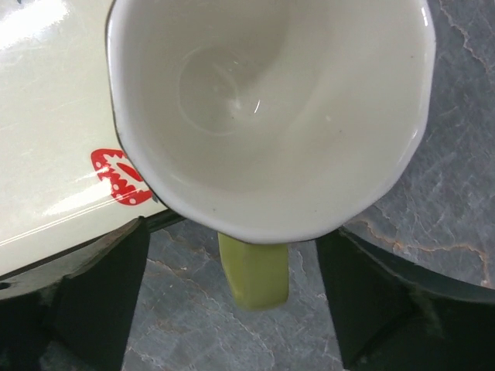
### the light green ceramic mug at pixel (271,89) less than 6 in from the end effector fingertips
yes

